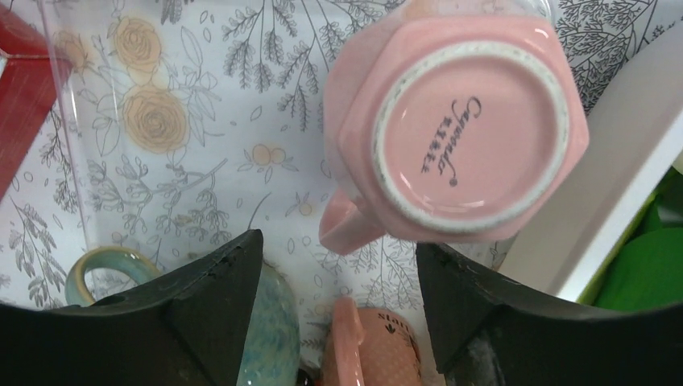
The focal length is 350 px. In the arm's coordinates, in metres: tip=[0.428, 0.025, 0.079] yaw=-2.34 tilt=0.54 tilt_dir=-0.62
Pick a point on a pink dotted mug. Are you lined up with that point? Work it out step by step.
Pink dotted mug: at (379, 346)
Spot straight below the gripper: (349, 191)
Error right in the image ≈ 0.022 m
Error up in the image ≈ -0.085 m
Image right, in the arm's axes = (cos(yaw), sin(yaw)) = (cos(-2.34), sin(-2.34)) = (-0.696, -0.718)
Image up, in the arm's axes = (-sin(yaw), cos(yaw)) = (0.718, -0.696)
Move = error right × image right + error up × image up = 0.022 × (-0.696, -0.718) + (-0.085) × (0.718, -0.696) = (-0.076, 0.043) m
Goal = tip + move = (0.428, 0.025) + (-0.076, 0.043) = (0.352, 0.068) m
Distance to move = √((-0.076)² + 0.043²) = 0.087 m
Lined up (within 0.02 m)? 0.087 ≥ 0.02, so no
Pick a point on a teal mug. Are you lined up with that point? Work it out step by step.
Teal mug: at (270, 322)
Spot straight below the gripper: (349, 191)
Error right in the image ≈ -0.038 m
Error up in the image ≈ -0.058 m
Image right, in the arm's axes = (cos(yaw), sin(yaw)) = (cos(-2.34), sin(-2.34)) = (-0.696, -0.718)
Image up, in the arm's axes = (-sin(yaw), cos(yaw)) = (0.718, -0.696)
Move = error right × image right + error up × image up = -0.038 × (-0.696, -0.718) + (-0.058) × (0.718, -0.696) = (-0.015, 0.068) m
Goal = tip + move = (0.428, 0.025) + (-0.015, 0.068) = (0.413, 0.093) m
Distance to move = √((-0.015)² + 0.068²) = 0.070 m
Lined up (within 0.02 m)? 0.070 ≥ 0.02, so no
